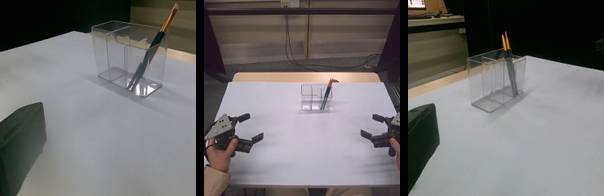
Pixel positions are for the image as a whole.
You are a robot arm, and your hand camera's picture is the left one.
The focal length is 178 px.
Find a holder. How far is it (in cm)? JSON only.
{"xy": [128, 57], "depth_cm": 28.0}
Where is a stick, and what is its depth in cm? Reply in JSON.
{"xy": [154, 42], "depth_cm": 27.8}
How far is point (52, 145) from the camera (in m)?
0.229
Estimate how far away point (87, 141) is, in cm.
22.9
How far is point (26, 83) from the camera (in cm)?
37.1
